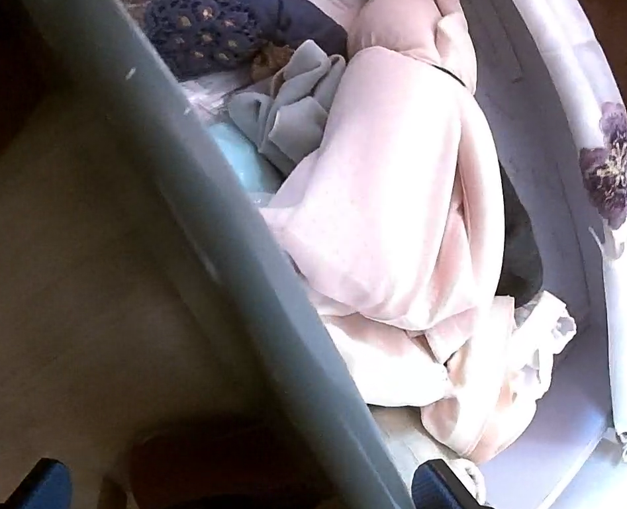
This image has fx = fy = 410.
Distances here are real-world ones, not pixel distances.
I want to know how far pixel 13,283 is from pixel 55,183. 76 millimeters
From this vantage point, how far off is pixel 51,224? 235 millimeters
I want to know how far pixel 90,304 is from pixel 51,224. 63 millimeters
